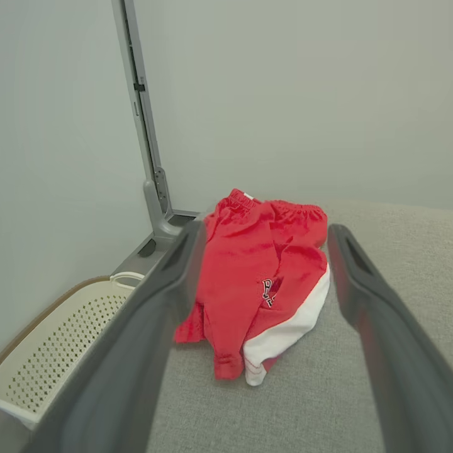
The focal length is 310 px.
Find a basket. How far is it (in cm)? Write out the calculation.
Pixel: (34, 365)
Edges: (2, 410), (99, 277)
Size in pixels = √((99 − 2)² + (410 − 277)²) = 165 px
True size ≈ 28.7 cm
Depth = focal length × true size ÷ size in pixels = 310 × 28.7 ÷ 165 = 53.9 cm
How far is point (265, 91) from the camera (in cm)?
82.4
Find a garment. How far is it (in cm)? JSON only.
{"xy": [263, 285], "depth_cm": 30.2}
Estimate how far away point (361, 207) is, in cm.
50.5
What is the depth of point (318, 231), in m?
0.409
